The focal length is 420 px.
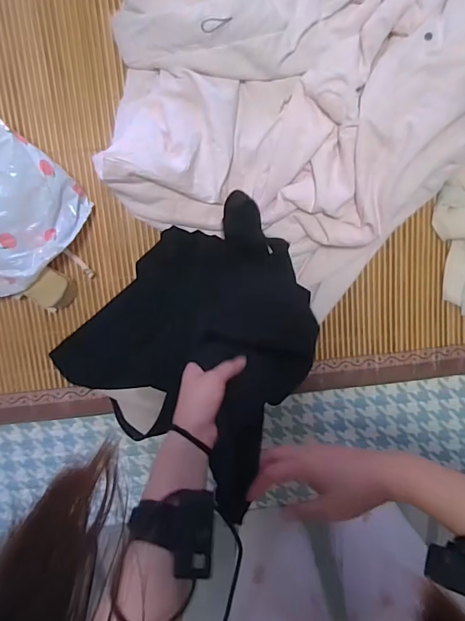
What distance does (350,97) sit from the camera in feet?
1.827

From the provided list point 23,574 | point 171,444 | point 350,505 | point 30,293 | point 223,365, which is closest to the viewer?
point 23,574

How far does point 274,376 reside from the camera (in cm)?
51.8

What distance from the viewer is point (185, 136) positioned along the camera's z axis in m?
0.569

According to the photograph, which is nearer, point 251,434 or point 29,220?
point 251,434

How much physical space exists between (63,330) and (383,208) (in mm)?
532

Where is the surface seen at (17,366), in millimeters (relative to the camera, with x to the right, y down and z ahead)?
(-360, 94, 707)

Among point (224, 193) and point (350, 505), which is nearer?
point (350, 505)

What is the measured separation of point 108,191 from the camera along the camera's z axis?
25.20 inches

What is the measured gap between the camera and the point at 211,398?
1.540 feet

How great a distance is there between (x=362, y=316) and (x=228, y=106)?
385mm

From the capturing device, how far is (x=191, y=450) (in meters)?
0.446

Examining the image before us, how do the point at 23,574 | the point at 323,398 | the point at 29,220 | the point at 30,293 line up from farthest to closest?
1. the point at 323,398
2. the point at 30,293
3. the point at 29,220
4. the point at 23,574

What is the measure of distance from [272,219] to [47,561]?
50.1cm

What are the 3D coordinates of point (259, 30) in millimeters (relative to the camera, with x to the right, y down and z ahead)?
(35, -366, 545)

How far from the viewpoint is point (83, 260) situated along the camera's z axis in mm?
659

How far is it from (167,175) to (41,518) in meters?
0.455

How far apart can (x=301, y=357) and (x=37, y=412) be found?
464 mm

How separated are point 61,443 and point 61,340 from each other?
182 millimetres

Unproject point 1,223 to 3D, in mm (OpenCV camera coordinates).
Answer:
(-317, -119, 576)

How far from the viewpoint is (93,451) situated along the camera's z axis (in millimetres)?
728

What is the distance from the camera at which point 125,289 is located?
656mm

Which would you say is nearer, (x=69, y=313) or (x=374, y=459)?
(x=374, y=459)
